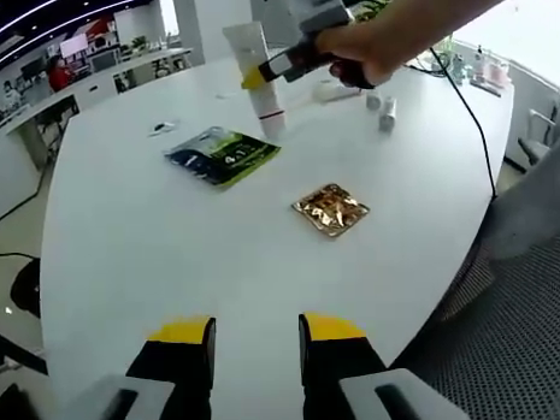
[request] Say which is more distant from the camera: the spot at pixel (x=104, y=169) or the spot at pixel (x=107, y=145).
[reply] The spot at pixel (x=107, y=145)
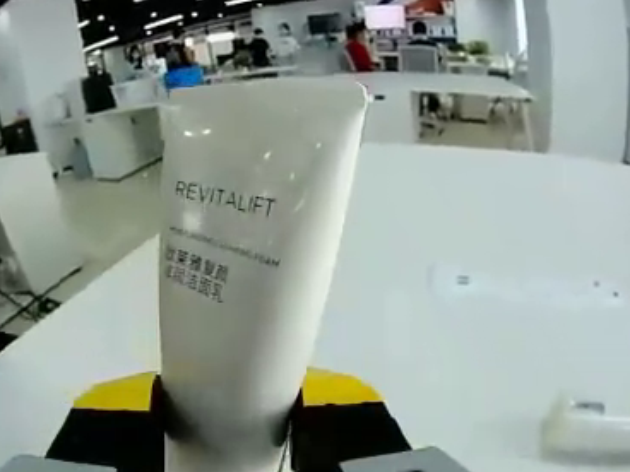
[request] Say which is more distant from the camera: the spot at pixel (x=456, y=240) or the spot at pixel (x=341, y=147).
[reply] The spot at pixel (x=456, y=240)
